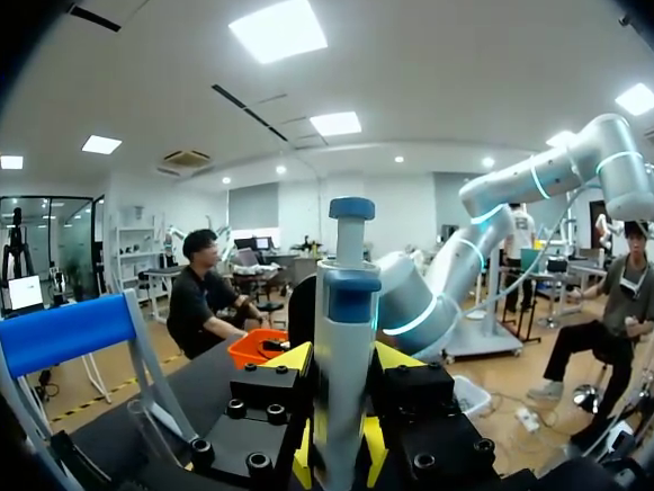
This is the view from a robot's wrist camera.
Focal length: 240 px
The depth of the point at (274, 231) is 5.8m.
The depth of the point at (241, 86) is 1.9m.
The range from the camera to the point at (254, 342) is 0.6m.
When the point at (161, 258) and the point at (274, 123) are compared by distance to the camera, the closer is the point at (274, 123).
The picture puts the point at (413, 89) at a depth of 2.0m.
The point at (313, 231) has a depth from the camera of 5.5m.
